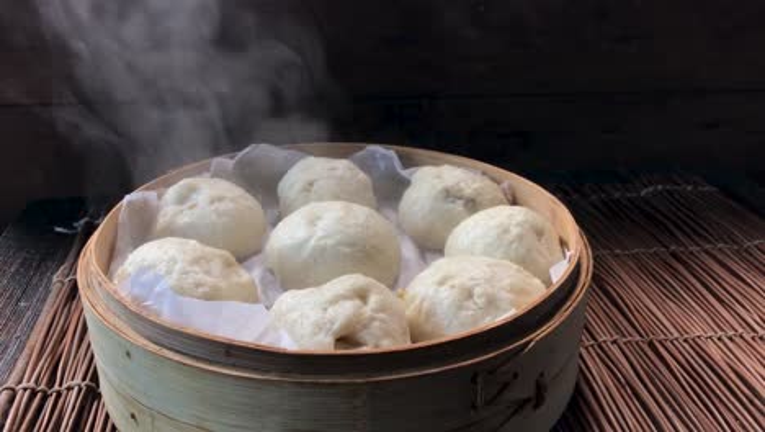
- Measure the steamed bun at 190,270 to pixel 170,84, straight line.
(A) 14 centimetres
(B) 55 centimetres
(C) 28 centimetres
(D) 110 centimetres
- C
- Is the distance from the camera to the steamed bun at 190,270 greater than the distance to pixel 170,84?
(A) No
(B) Yes
- A
- How far is it from pixel 479,349 over to pixel 383,159?
(A) 16 centimetres
(B) 10 centimetres
(C) 25 centimetres
- C
